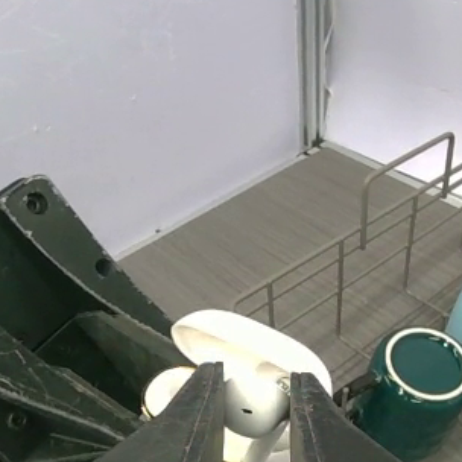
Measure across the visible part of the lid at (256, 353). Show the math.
True size ≈ 4.9 cm
Edge pixels: (174, 326), (330, 378)
Apparent size = √((330 - 174)² + (378 - 326)²) = 164 px
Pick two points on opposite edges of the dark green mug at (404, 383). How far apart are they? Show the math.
True size ≈ 8.0 cm
Edge pixels: (371, 360), (456, 419)
Apparent size = √((456 - 371)² + (419 - 360)²) = 103 px
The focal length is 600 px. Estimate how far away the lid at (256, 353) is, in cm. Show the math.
Distance = focal length · true size / apparent size = 600 · 4.9 / 164 = 17.9 cm
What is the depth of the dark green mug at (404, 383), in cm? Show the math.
Distance = focal length · true size / apparent size = 600 · 8.0 / 103 = 46.6 cm
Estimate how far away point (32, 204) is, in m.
0.204
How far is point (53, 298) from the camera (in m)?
0.215
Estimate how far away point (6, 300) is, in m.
0.205
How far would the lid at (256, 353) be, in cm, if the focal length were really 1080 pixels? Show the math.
Distance = focal length · true size / apparent size = 1080 · 4.9 / 164 = 32.3 cm
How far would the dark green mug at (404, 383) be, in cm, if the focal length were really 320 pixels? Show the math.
Distance = focal length · true size / apparent size = 320 · 8.0 / 103 = 24.9 cm
